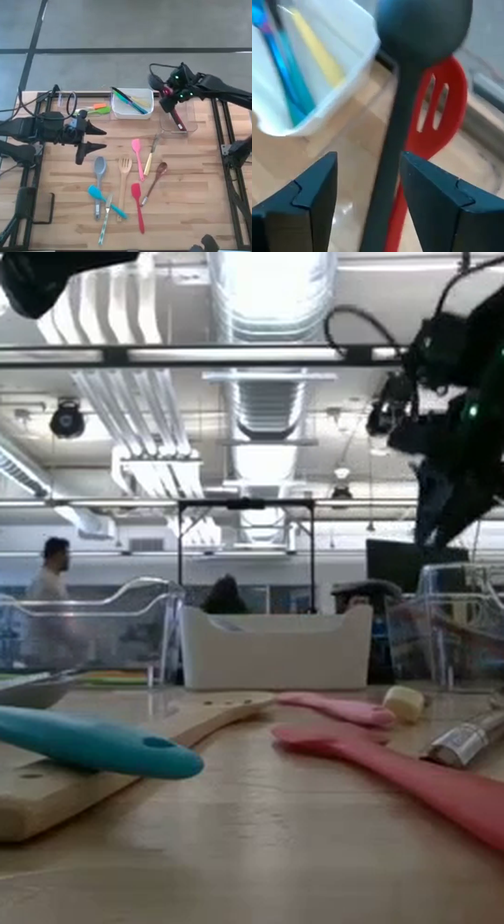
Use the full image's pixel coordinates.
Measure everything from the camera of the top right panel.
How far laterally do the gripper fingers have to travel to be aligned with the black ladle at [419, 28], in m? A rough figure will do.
0.04 to the right
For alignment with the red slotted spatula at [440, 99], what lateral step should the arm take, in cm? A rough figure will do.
6 to the right
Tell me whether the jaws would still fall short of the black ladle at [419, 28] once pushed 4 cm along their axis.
Yes
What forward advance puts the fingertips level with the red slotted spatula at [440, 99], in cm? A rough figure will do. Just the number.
8
